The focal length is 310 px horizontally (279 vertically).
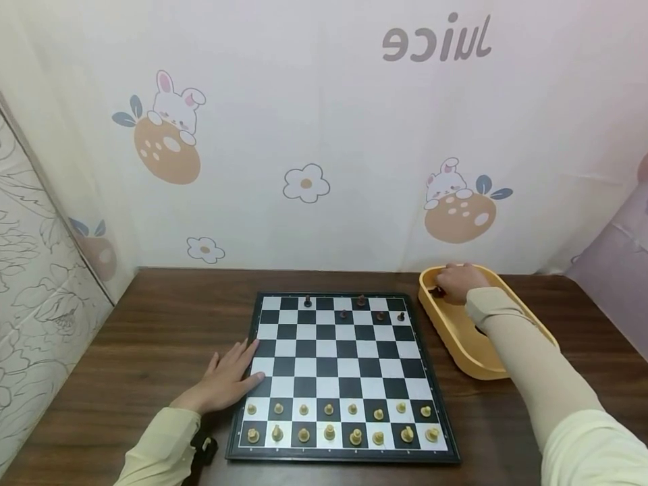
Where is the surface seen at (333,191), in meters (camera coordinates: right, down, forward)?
(0.018, -0.108, 0.593)

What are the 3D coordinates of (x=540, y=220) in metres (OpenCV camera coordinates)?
(0.422, -0.049, 0.635)

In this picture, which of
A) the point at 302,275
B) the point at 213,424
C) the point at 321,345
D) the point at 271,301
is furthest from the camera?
the point at 302,275

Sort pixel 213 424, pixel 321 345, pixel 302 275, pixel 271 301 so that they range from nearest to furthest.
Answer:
pixel 213 424
pixel 321 345
pixel 271 301
pixel 302 275

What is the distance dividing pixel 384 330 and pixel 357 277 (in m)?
0.170

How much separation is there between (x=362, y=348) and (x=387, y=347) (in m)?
0.045

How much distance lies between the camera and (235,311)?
61.6 cm

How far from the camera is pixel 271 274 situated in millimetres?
705

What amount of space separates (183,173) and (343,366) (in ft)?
1.542

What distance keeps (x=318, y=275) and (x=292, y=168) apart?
278 millimetres

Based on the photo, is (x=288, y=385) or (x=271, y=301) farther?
(x=271, y=301)

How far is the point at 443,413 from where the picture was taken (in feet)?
1.552

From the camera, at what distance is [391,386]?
501mm

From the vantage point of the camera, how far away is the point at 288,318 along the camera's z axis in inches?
23.58

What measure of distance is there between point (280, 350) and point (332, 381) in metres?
0.105

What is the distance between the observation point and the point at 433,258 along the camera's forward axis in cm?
71.4

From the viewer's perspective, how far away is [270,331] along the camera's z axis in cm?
57.6

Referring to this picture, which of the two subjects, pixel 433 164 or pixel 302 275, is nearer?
pixel 433 164

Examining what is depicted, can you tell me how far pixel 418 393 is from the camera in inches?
19.50

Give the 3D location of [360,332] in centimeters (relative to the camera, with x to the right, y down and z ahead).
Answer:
(6.6, 18.2, 57.8)

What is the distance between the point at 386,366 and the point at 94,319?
0.547 meters

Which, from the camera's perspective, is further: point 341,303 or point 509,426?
point 341,303

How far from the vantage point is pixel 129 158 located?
1.832 feet
